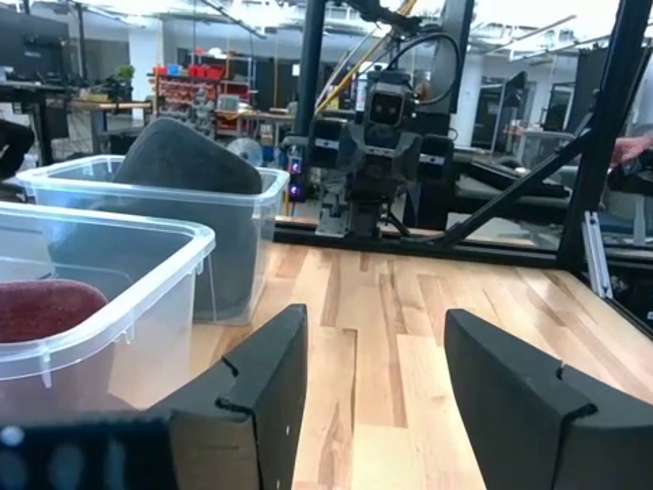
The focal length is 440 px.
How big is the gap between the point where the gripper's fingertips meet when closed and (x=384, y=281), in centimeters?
54.1

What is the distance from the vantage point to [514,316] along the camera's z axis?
0.558 m

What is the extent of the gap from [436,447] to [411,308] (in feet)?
0.795

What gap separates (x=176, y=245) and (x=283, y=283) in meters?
0.258

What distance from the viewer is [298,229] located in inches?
31.33

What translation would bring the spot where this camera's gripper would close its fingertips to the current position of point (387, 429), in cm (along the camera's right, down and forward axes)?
(3.4, 12.5, 23.4)

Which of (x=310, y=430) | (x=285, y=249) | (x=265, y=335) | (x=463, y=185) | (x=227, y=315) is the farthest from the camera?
(x=463, y=185)

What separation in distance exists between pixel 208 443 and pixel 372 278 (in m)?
0.611

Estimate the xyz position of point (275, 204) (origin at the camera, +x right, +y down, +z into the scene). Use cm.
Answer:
(-5.8, -4.5, 50.4)

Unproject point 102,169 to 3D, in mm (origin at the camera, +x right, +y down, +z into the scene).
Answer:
(-267, -90, 535)

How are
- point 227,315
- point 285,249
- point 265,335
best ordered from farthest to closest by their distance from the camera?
point 285,249
point 227,315
point 265,335

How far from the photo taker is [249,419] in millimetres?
56

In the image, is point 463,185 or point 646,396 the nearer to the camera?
point 646,396

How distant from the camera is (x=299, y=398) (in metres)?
0.096

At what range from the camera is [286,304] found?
543 millimetres

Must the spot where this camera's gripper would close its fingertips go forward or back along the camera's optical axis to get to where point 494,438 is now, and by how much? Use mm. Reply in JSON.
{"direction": "back", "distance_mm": 29}

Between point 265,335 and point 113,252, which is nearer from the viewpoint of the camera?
point 265,335

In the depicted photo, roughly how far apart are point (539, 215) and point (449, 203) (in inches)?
8.88

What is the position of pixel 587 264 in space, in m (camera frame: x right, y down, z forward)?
(0.443, 0.034, 0.729)

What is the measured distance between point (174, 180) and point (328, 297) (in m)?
0.233

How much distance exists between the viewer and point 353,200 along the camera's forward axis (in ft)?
2.479

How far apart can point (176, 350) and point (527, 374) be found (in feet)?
1.018

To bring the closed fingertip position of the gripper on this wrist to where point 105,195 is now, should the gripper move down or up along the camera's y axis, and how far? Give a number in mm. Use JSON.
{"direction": "up", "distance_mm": 70}

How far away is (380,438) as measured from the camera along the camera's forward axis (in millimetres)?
332

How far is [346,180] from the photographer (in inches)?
28.91

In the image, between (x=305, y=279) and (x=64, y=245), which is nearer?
(x=64, y=245)

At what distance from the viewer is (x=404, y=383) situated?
406mm
